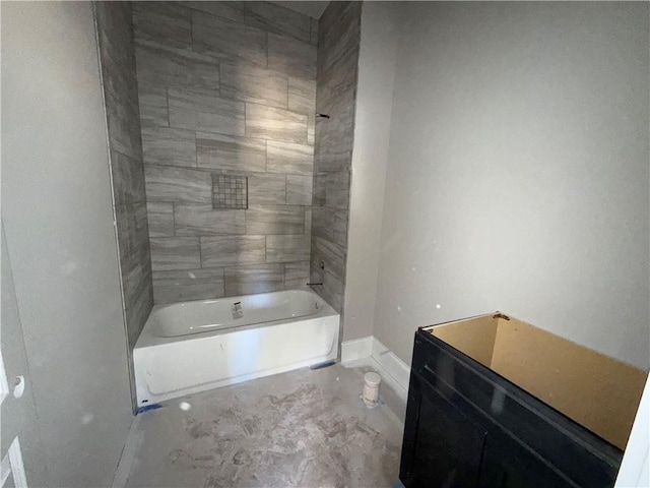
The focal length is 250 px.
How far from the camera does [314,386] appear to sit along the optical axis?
189 cm

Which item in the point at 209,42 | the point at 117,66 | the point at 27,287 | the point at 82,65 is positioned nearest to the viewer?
the point at 27,287

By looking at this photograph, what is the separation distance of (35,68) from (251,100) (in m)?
1.68

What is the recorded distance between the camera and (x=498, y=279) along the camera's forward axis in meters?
1.25

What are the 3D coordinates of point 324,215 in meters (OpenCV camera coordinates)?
(0.00, -0.27, 2.36)

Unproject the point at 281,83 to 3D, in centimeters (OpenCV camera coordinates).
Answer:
(-39, -146, 231)

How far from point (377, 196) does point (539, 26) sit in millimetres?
1189

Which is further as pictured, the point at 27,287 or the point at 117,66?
the point at 117,66

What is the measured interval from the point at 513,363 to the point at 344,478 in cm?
101

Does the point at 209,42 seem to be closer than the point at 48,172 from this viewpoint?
No

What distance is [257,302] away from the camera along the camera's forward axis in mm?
2545

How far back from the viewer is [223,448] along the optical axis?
1.41 metres

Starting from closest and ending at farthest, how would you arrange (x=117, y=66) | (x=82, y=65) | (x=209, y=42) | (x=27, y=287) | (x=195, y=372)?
(x=27, y=287) → (x=82, y=65) → (x=117, y=66) → (x=195, y=372) → (x=209, y=42)

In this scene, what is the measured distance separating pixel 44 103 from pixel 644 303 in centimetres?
201

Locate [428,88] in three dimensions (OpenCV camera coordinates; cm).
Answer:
(65, -97, 159)

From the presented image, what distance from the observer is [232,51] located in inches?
84.0

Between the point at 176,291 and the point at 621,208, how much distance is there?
9.17ft

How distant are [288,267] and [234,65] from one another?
6.18 feet

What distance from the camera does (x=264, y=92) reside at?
227cm

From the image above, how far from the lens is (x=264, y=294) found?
2580 millimetres

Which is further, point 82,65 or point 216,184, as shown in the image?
point 216,184

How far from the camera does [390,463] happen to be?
1368 millimetres

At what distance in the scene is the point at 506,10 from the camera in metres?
1.16
